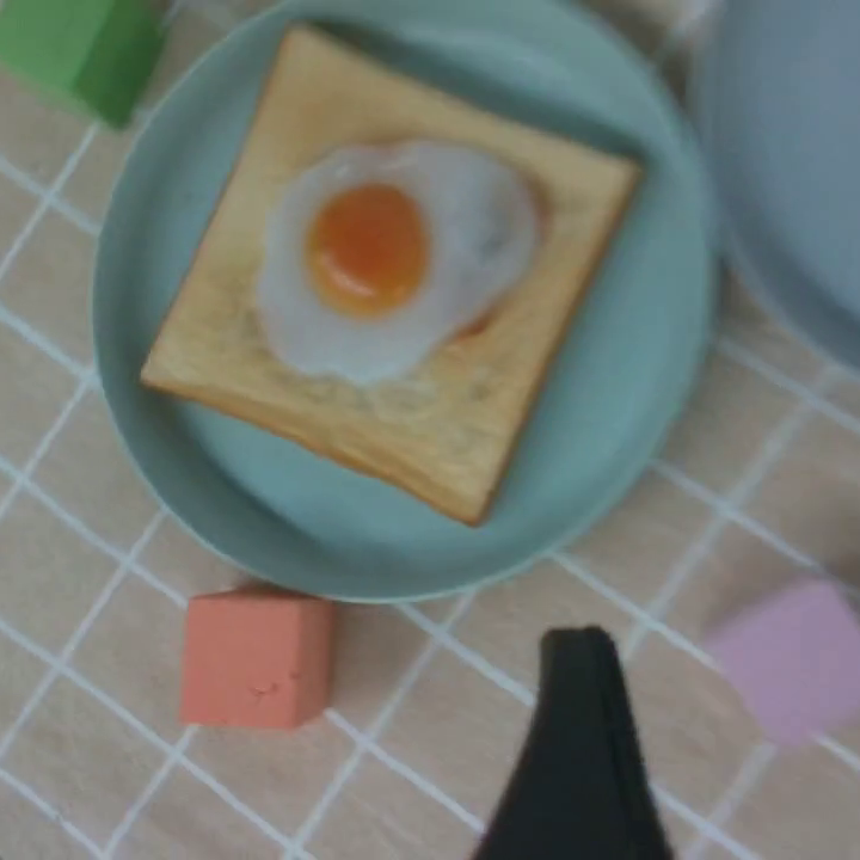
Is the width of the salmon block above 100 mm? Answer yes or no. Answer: no
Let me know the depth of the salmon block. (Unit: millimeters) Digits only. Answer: 308
